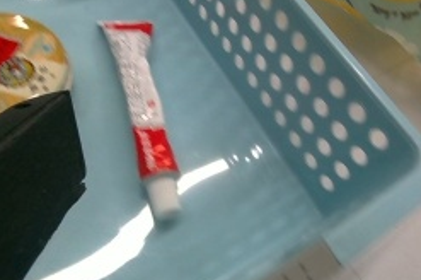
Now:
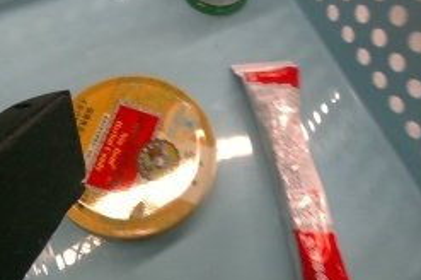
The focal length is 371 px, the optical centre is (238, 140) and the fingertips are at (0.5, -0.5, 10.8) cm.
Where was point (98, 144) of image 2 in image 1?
out of view
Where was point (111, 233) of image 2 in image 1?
out of view
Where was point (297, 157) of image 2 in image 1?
[139, 77]
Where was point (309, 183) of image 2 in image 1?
[148, 96]
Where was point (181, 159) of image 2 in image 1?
[36, 72]
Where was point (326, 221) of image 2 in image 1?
[159, 121]
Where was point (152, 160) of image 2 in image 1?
[10, 72]
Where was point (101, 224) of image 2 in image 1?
out of view
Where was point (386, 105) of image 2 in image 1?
[220, 46]
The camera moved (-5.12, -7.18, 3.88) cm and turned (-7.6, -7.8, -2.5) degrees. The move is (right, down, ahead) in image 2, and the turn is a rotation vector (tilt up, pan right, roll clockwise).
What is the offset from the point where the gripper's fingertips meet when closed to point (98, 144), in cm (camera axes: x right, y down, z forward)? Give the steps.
In image 1: out of view, so can't triangulate
Depth by eye ≈ 15.2 cm
Right of the camera = (x - centre x) * depth / focal length = (98 - 238) * 15.2 / 371 = -5.7 cm
Down from the camera = (y - centre y) * depth / focal length = (144 - 140) * 15.2 / 371 = 0.2 cm
From the fingertips = (right, down, depth) - fingertips = (-5.7, 0.2, 15.2) - (0.5, -0.5, 10.8) = (-6.2, 0.7, 4.4) cm
Between the fingers? no
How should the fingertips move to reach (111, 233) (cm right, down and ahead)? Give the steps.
In image 1: out of view, so can't triangulate
Depth by eye ≈ 14.2 cm
Right of the camera = (x - centre x) * depth / focal length = (111 - 238) * 14.2 / 371 = -4.9 cm
Down from the camera = (y - centre y) * depth / focal length = (233 - 140) * 14.2 / 371 = 3.6 cm
From the fingertips = (right, down, depth) - fingertips = (-4.9, 3.6, 14.2) - (0.5, -0.5, 10.8) = (-5.4, 4.1, 3.4) cm
Between the fingers? no
